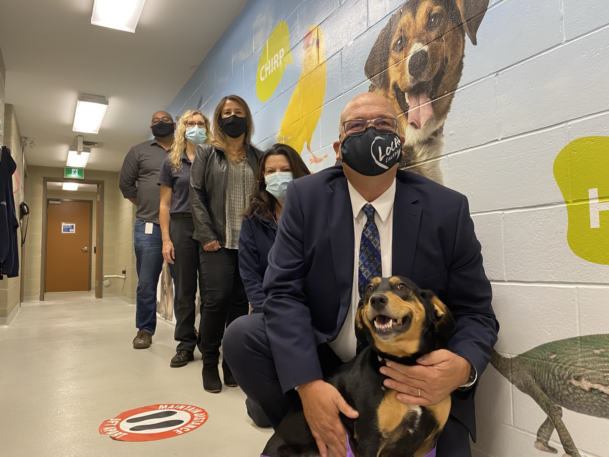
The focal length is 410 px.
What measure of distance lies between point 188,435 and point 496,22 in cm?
180

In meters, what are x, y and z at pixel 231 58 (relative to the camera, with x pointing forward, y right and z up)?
(3.41, -0.60, 1.40)

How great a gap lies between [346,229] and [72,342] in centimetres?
314

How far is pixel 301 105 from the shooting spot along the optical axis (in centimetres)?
236

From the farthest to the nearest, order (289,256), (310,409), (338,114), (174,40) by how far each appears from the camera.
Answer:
(174,40) → (338,114) → (289,256) → (310,409)

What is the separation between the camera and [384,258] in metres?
1.19

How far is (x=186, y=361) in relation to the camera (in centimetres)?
263

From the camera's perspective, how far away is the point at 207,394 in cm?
203

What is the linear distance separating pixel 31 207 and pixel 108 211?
1390 millimetres

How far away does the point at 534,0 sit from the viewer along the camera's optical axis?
122cm

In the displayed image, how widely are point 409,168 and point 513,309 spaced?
67cm

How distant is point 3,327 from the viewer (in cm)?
436

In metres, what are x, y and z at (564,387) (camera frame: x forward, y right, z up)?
(1.15, 0.72, -0.44)

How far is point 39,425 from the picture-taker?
5.49ft

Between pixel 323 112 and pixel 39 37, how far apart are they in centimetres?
303

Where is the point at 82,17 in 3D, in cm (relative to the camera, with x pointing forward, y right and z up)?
(335, -180, 170)

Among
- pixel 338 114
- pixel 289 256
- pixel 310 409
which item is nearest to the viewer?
pixel 310 409

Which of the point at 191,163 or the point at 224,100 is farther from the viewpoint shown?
the point at 191,163

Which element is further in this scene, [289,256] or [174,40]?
[174,40]

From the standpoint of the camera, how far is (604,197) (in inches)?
41.7

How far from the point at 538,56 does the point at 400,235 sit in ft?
2.20

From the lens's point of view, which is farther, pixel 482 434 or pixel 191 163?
pixel 191 163

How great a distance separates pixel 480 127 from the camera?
4.54 feet
